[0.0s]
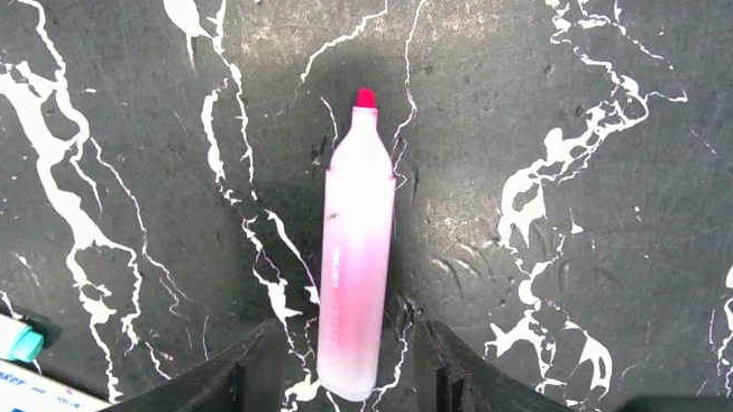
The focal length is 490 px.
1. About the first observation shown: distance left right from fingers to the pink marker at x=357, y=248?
right 0.4 cm
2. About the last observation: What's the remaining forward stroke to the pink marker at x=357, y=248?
0.6 cm
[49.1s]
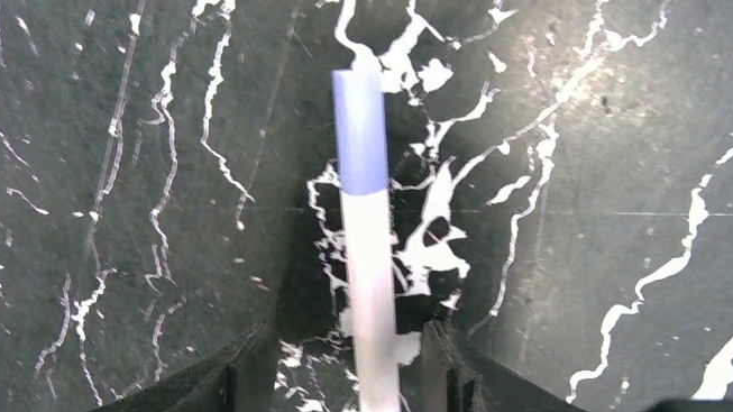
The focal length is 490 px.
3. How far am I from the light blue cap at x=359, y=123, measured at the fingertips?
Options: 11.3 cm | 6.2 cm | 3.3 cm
6.2 cm
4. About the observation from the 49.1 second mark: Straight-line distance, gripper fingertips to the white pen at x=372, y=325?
0.9 cm
